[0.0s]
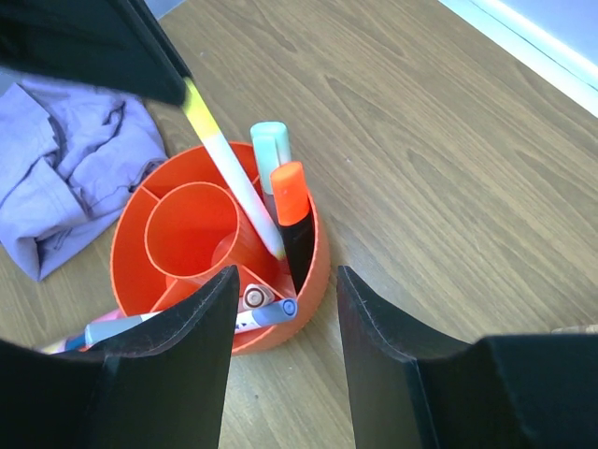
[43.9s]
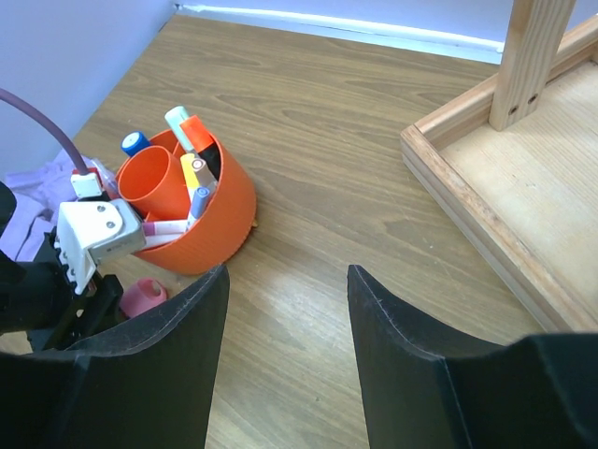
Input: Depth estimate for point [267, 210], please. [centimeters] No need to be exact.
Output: 44
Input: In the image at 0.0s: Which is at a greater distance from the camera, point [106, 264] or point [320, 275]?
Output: point [106, 264]
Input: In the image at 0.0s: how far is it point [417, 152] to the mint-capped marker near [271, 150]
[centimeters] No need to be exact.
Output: 17
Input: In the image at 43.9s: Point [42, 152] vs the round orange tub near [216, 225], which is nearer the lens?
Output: round orange tub near [216, 225]
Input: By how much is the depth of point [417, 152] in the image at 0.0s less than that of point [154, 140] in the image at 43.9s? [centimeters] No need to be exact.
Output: 8
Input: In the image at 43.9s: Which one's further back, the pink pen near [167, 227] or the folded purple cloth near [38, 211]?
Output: folded purple cloth
